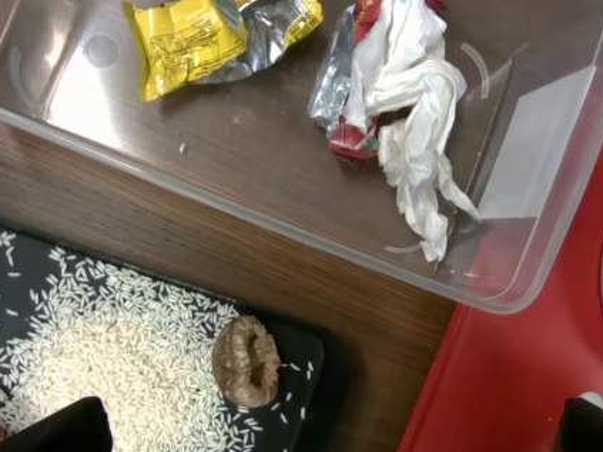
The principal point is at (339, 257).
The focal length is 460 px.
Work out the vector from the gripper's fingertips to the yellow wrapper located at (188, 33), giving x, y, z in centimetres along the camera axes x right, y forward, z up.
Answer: (-8.0, 15.5, 15.6)
